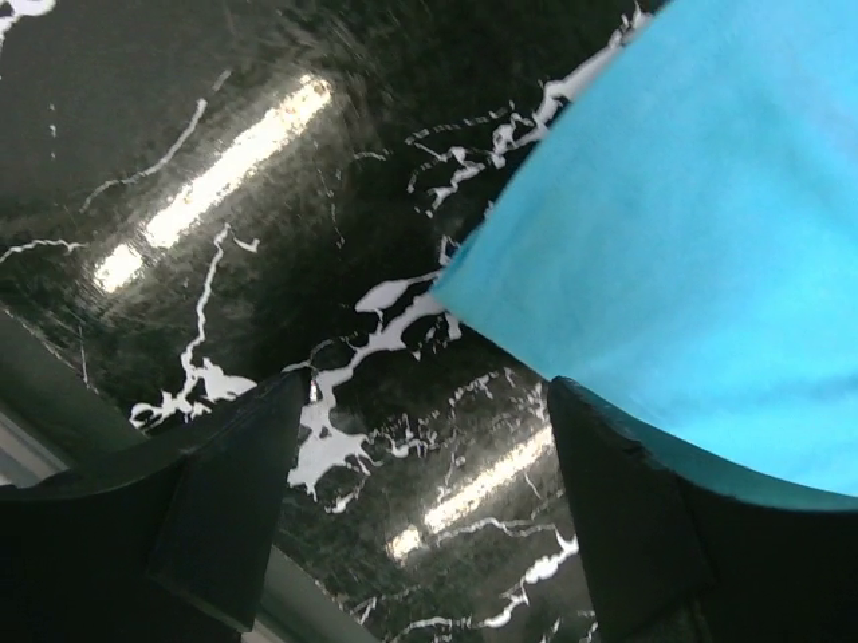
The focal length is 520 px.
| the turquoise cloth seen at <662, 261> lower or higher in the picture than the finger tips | Higher. |
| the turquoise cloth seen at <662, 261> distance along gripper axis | 0.03 m. |
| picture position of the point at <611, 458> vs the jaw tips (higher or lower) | Lower. |
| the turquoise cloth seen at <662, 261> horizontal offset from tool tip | Right: 0.07 m. |
